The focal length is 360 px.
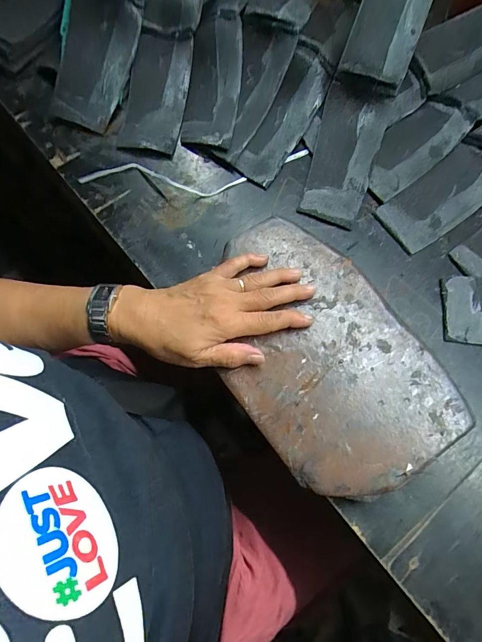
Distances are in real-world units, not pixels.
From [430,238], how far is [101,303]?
34.7 cm

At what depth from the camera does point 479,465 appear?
0.321m

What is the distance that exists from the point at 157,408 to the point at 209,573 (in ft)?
0.490

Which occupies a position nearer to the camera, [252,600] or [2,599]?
[2,599]

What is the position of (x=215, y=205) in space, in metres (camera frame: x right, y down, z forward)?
(-0.029, -0.132, 0.410)

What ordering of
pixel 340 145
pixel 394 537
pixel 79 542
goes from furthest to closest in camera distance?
pixel 340 145, pixel 394 537, pixel 79 542

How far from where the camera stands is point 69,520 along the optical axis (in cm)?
18.5

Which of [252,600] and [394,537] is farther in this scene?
[252,600]

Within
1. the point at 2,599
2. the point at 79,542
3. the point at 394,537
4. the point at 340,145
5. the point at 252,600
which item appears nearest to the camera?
the point at 2,599

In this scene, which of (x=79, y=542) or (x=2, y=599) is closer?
(x=2, y=599)

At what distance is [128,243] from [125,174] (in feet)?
0.320

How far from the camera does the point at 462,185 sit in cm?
40.9

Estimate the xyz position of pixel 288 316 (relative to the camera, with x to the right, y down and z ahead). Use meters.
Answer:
(0.043, -0.004, 0.325)

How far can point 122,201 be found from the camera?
16.18 inches

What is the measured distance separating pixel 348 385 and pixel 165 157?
0.340 meters

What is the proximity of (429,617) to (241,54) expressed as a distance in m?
0.578

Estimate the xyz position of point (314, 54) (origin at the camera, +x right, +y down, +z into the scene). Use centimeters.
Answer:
(8.3, -29.9, 40.3)

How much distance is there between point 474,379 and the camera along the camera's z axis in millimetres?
348

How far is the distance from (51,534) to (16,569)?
0.020 metres

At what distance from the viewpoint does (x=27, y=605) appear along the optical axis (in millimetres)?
151

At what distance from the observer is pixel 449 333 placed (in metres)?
0.357

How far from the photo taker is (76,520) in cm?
18.9

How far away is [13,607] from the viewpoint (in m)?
0.147
